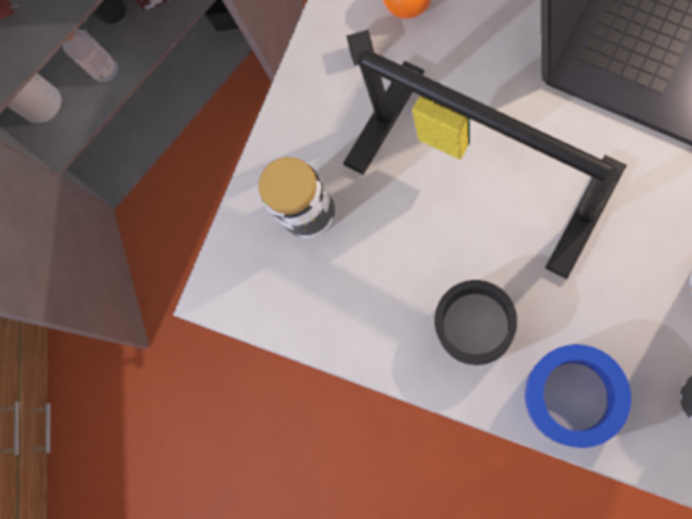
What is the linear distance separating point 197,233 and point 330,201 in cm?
90.7

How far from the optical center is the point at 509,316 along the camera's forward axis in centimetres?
83.3

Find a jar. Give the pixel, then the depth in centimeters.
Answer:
(297, 197), 83.3 centimeters

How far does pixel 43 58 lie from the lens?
1336mm

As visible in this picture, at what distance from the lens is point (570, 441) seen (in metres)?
0.79

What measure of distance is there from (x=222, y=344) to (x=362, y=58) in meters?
1.02

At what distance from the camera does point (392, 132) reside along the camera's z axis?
37.61 inches

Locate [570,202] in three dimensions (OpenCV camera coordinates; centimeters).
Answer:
(27.4, -6.9, 89.7)

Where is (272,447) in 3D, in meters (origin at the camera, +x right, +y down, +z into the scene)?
(-0.154, 0.399, 1.622)

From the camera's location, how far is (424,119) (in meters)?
0.80

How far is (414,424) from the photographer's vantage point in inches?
62.24

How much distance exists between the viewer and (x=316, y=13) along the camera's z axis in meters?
1.01

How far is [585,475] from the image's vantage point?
150.1cm
